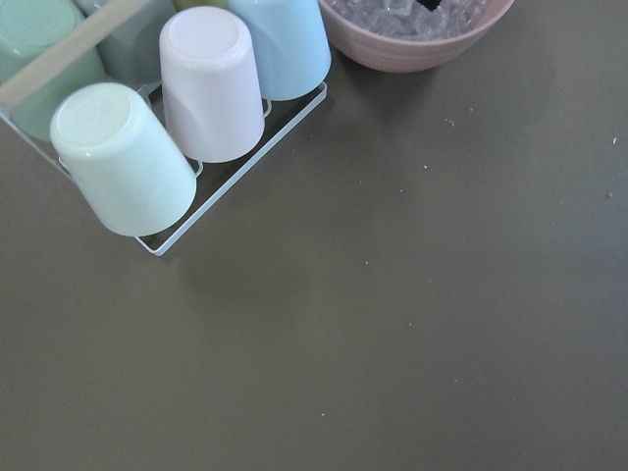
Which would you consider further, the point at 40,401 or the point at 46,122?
the point at 40,401

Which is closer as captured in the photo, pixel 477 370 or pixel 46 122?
pixel 46 122

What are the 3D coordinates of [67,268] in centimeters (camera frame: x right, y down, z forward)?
(-21.7, 2.7, 40.1)

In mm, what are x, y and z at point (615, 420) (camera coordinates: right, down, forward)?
(256, 155, 385)

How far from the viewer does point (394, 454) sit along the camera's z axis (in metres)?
0.373

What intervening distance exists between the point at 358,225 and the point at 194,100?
190 mm

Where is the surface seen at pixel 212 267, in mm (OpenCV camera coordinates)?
(-91, 26, 406)

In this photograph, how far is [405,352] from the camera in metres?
0.394

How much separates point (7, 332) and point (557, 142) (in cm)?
53.4

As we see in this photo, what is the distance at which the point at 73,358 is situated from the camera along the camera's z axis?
0.382 meters

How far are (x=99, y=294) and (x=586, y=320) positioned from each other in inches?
16.93

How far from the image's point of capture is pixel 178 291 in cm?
40.0

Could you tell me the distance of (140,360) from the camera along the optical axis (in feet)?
1.260

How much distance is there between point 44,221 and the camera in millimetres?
411

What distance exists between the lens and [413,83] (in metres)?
0.461

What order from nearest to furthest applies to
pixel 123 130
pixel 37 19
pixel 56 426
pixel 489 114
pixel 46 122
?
1. pixel 123 130
2. pixel 37 19
3. pixel 46 122
4. pixel 56 426
5. pixel 489 114

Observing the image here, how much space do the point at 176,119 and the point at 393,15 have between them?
9.19 inches

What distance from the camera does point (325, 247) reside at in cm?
41.5

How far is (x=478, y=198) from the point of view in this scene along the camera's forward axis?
0.433 metres

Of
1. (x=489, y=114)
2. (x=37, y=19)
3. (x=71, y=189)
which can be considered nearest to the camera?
(x=37, y=19)

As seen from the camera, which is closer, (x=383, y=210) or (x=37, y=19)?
(x=37, y=19)

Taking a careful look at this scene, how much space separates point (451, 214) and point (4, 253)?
15.95 inches

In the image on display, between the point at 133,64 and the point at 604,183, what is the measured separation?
0.435m
